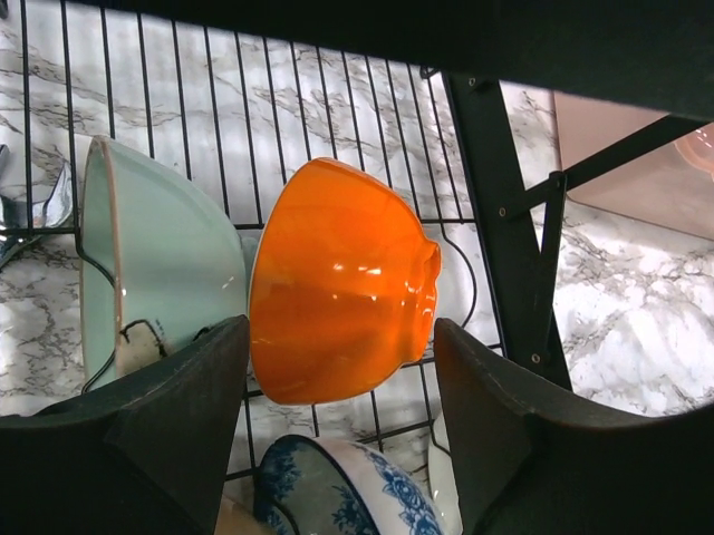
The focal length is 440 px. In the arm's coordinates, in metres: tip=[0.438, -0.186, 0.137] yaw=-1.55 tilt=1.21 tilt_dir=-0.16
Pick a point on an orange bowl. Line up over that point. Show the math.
Orange bowl: at (343, 298)
Going straight down, the gripper lands at: (322, 335)
Offset right in the image ~ 0.005 m
Offset up in the image ~ 0.014 m
Image right, in the arm's axes = (cos(yaw), sin(yaw)) = (cos(-1.55), sin(-1.55)) = (0.021, -1.000)
Image up, in the arm's axes = (-sin(yaw), cos(yaw)) = (1.000, 0.021)
Move = offset right * image right + offset up * image up = 0.005 * (0.021, -1.000) + 0.014 * (1.000, 0.021) = (0.014, -0.005) m
Target = tip + move = (0.438, -0.186) + (0.014, -0.005) = (0.452, -0.191) m
Length of the move = sqrt(0.014**2 + (-0.005)**2) = 0.015 m
Lined up before moving (within 0.02 m)? 0.015 < 0.02, so yes
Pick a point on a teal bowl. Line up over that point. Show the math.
Teal bowl: at (160, 240)
Going straight down, the gripper lands at: (322, 335)
Offset right in the image ~ -0.060 m
Offset up in the image ~ 0.023 m
Image right, in the arm's axes = (cos(yaw), sin(yaw)) = (cos(-1.55), sin(-1.55)) = (0.021, -1.000)
Image up, in the arm's axes = (-sin(yaw), cos(yaw)) = (1.000, 0.021)
Move = offset right * image right + offset up * image up = -0.060 * (0.021, -1.000) + 0.023 * (1.000, 0.021) = (0.022, 0.060) m
Target = tip + move = (0.438, -0.186) + (0.022, 0.060) = (0.460, -0.126) m
Length of the move = sqrt(0.022**2 + 0.060**2) = 0.064 m
Lined up before moving (within 0.02 m)? 0.064 >= 0.02, so no
